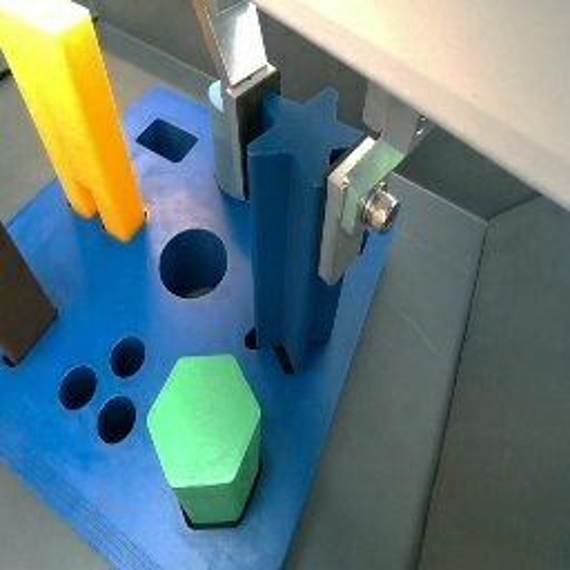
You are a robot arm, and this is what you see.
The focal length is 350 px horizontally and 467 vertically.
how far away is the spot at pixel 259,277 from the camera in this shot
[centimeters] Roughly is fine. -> About 16 cm.
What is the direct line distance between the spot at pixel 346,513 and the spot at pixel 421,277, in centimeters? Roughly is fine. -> About 16 cm.
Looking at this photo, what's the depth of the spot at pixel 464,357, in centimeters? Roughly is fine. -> About 25 cm.
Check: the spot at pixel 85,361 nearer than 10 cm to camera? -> No.
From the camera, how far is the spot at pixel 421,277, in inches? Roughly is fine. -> About 11 in.
